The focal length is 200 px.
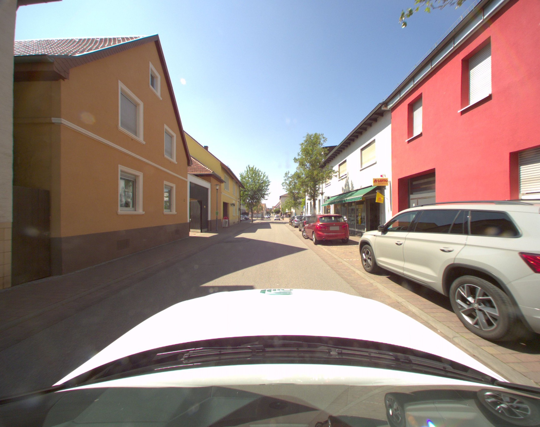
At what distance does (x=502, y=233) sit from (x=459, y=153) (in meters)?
5.69

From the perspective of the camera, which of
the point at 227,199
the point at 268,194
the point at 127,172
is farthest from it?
the point at 268,194

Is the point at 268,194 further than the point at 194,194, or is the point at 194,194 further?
the point at 268,194

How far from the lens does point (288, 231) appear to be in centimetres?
1860

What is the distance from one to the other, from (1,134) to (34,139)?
137 centimetres

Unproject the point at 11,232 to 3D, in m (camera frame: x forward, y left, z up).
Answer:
(4.37, 5.67, -0.43)

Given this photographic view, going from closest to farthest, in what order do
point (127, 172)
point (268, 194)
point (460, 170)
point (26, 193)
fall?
point (26, 193), point (460, 170), point (127, 172), point (268, 194)

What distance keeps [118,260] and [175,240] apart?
470cm

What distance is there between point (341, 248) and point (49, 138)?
9832mm

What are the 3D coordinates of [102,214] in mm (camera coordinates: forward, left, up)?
(6643, 5622, -61)

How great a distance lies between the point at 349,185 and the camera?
1585cm

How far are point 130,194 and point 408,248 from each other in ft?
33.2

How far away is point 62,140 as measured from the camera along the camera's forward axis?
5326 millimetres

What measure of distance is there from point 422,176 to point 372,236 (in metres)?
6.04

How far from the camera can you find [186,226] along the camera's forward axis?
47.0 ft

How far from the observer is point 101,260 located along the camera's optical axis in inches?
231

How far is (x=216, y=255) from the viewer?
6968 millimetres

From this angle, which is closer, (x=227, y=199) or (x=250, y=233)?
(x=250, y=233)

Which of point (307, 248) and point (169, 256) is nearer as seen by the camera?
point (169, 256)

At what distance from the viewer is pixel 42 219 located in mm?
5051

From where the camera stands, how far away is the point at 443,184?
6.98m

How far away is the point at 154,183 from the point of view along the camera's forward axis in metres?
9.97

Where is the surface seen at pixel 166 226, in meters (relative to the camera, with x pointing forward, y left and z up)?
(11.22, 5.96, -0.76)
